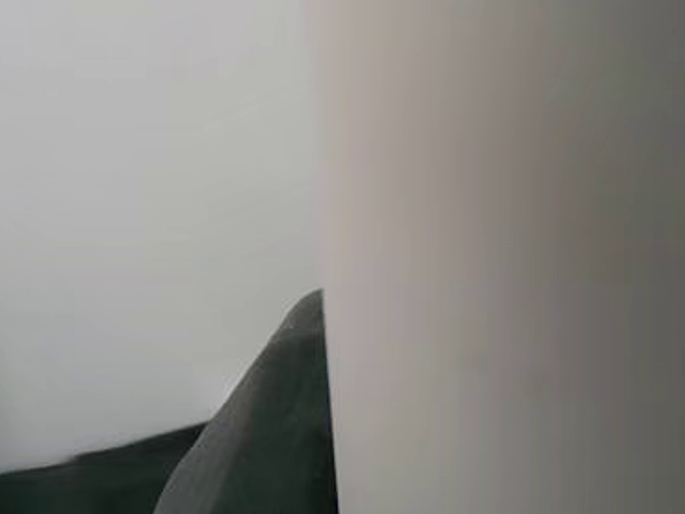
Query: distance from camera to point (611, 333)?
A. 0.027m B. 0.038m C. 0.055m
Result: C
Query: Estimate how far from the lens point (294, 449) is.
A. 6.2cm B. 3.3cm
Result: A
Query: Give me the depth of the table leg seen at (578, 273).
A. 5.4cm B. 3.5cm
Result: A
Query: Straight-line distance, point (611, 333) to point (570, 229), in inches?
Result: 0.4in
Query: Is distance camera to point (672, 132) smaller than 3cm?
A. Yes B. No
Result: B
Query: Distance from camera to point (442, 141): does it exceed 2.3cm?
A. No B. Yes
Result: B
